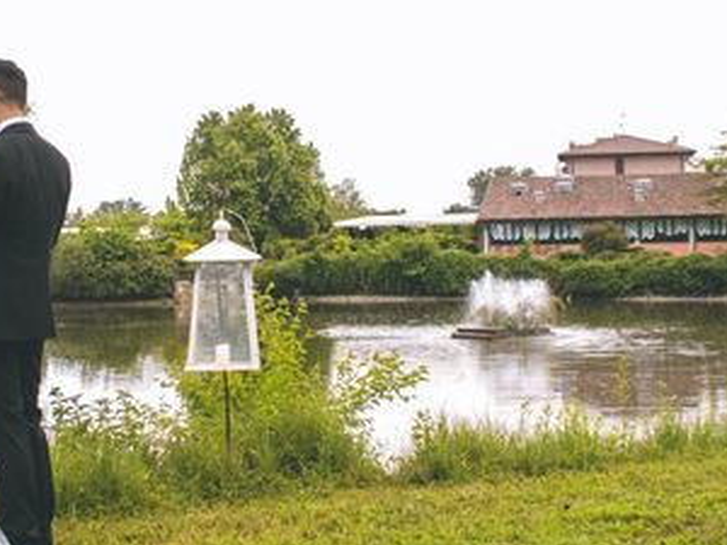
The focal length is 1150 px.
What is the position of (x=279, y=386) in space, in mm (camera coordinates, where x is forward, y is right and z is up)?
(8482, -619, -833)

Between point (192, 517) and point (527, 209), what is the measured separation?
5543 cm

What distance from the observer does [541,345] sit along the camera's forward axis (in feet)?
102

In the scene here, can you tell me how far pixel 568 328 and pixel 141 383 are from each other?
17.4 meters

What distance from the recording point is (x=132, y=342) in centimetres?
3307

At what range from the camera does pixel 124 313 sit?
4675 centimetres

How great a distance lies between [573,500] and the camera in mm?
6543

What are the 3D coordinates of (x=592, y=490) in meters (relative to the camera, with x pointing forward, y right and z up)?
(6.74, 1.27, -1.22)

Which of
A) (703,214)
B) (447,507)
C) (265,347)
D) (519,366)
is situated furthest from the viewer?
(703,214)

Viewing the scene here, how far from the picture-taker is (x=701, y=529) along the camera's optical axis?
570 centimetres

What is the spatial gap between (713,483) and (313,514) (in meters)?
2.35

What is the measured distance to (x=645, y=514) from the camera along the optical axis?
5.99m

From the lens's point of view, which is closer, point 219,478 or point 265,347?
point 219,478

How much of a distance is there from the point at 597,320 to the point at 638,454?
3151 cm

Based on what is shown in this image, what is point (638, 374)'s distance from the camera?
79.8ft

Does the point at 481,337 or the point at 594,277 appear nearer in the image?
the point at 481,337

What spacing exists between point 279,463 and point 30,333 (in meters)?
2.82

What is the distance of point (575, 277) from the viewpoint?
161ft

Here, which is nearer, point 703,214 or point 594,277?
point 594,277

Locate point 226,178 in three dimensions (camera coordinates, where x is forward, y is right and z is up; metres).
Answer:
(58.46, -7.01, 4.83)

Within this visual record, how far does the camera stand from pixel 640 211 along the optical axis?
59590 millimetres

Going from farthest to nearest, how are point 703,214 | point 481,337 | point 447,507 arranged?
1. point 703,214
2. point 481,337
3. point 447,507

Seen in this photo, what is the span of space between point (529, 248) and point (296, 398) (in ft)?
165
